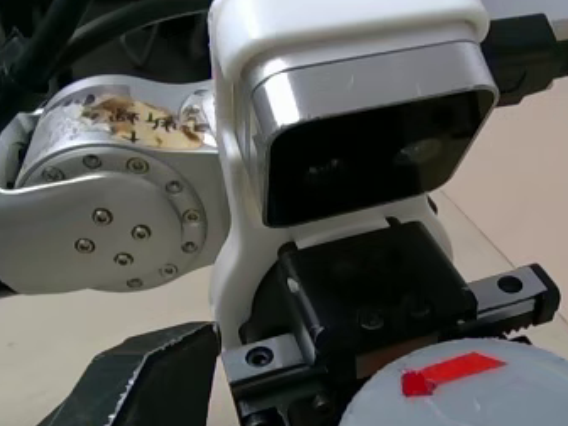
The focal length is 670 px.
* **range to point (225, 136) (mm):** 131
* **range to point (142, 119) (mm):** 202
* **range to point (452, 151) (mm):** 125
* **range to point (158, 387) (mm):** 78
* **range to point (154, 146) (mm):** 193
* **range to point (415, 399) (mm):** 104
